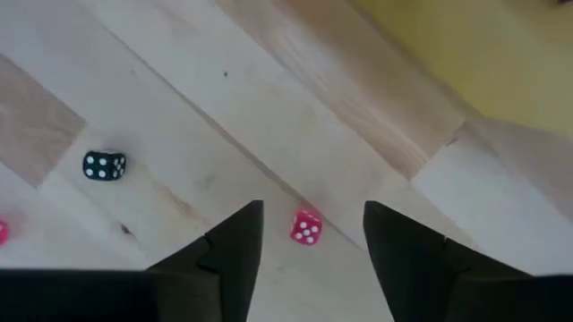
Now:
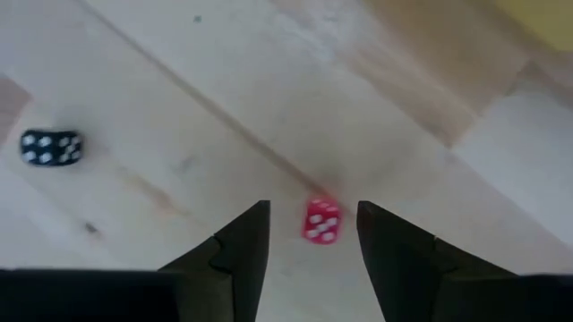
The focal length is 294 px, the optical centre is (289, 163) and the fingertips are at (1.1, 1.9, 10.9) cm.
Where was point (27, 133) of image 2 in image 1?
[88, 154]
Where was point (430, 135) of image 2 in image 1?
[394, 169]
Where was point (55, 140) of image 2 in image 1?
[110, 161]
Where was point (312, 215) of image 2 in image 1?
[300, 222]
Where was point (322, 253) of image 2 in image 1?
[308, 252]
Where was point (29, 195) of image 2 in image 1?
[79, 201]
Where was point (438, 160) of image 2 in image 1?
[400, 188]
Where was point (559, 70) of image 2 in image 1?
[486, 130]
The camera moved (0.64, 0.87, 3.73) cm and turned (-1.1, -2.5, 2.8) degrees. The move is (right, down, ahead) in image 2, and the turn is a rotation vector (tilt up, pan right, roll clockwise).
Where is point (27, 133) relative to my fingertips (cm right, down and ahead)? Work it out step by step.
In image 1: (88, 154)
Lens distortion: small
Without the rotation = (88, 154) rotated by (1.1, 2.5, -2.8) degrees = (106, 158)
Disparity in x = 106 − 27 = 79 px
Pixels from centre = 106 − 289 = -183 px
Depth = (focal length × move right − pixels from centre × move ahead) / disparity = (294 × 0.64 − (-183) × 3.73) / 79 = (188.16 − (-682.59)) / 79 = 870.75 / 79 = 11.0 cm
Right of the camera = (x − centre x) × depth / focal length = (27 − 289) × 11.0 / 294 = -9.8 cm
Down from the camera = (y − centre y) × depth / focal length = (133 − 163) × 11.0 / 294 = -1.1 cm
Offset = (right, down, depth) − fingertips = (-9.8, -1.1, 11.0) − (1.1, 1.9, 10.9) = (-10.9, -3.0, 0.1) cm
Is that point where the fingertips would close? no
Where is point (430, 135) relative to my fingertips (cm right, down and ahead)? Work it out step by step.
In image 1: (394, 169)
Lens distortion: small
Without the rotation = (394, 169) rotated by (1.1, 2.5, -2.8) degrees = (409, 158)
Disparity in y = 158 − 135 = 23 px
Pixels from centre = 158 − 163 = -5 px
Depth = (focal length × move down − pixels from centre × move ahead) / disparity = (294 × 0.87 − (-5) × 3.73) / 23 = (255.78 − (-18.65)) / 23 = 274.43 / 23 = 11.9 cm
Right of the camera = (x − centre x) × depth / focal length = (430 − 289) × 11.9 / 294 = 5.7 cm
Down from the camera = (y − centre y) × depth / focal length = (135 − 163) × 11.9 / 294 = -1.1 cm
Offset = (right, down, depth) − fingertips = (5.7, -1.1, 11.9) − (1.1, 1.9, 10.9) = (4.6, -3.0, 1.0) cm
Is that point where the fingertips would close? no
